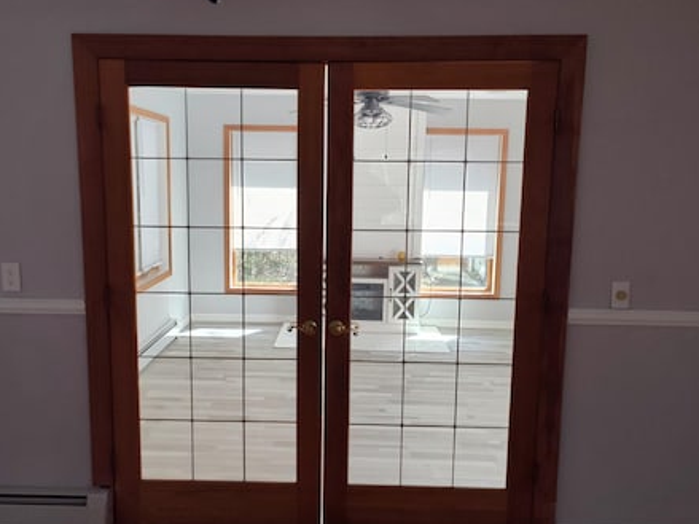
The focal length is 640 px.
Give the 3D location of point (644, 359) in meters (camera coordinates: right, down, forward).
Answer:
(1.22, 0.40, 2.66)

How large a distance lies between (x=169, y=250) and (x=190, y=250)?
0.28 ft

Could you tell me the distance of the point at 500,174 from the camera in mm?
2604

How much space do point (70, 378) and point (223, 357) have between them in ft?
2.16

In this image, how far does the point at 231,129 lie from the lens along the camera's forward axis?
259cm

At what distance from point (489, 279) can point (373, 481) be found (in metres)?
1.03

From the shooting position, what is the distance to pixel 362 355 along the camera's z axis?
273 centimetres

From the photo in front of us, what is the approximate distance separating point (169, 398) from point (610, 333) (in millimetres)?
1910

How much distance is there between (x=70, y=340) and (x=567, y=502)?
2.25m

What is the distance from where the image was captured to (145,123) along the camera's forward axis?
260 cm

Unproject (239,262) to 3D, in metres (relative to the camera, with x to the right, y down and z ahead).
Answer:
(-0.47, 0.00, 2.68)

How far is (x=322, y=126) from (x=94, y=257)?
1082mm

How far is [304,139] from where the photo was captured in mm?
2573

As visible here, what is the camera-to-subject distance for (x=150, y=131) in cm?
260

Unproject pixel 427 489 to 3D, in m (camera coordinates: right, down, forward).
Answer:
(0.34, 1.01, 2.78)

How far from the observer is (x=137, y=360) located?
8.88 ft

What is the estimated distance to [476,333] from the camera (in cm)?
272

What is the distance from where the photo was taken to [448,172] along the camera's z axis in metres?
2.61
